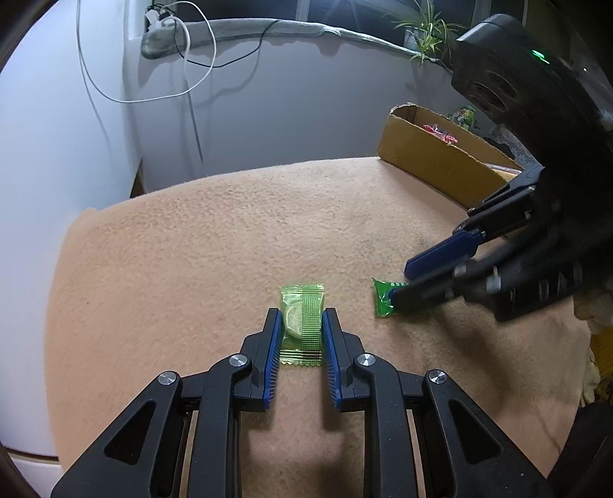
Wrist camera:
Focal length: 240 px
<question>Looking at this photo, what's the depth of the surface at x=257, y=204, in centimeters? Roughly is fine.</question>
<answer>18cm</answer>
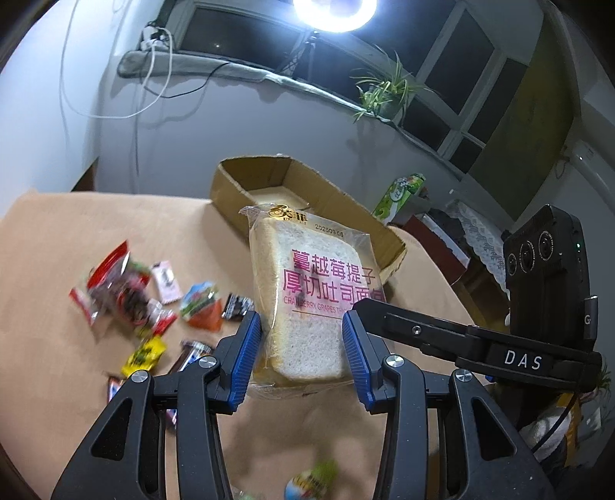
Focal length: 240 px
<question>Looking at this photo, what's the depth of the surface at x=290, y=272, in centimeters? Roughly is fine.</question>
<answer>12cm</answer>
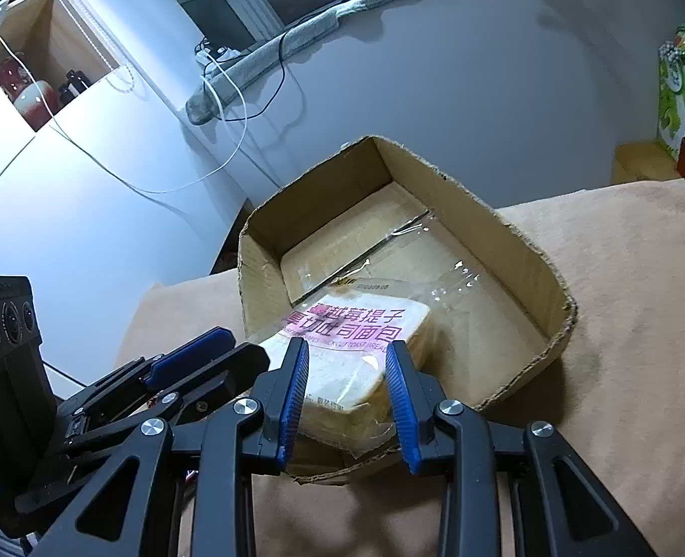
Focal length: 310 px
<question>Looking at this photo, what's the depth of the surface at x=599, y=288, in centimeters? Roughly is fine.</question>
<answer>16cm</answer>
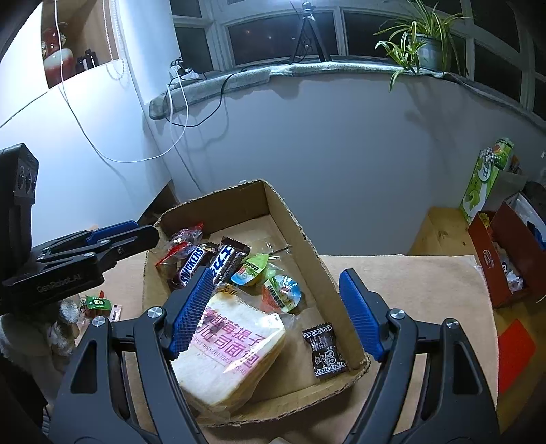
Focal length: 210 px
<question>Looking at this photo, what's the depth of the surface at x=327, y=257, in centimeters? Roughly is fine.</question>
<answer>25cm</answer>
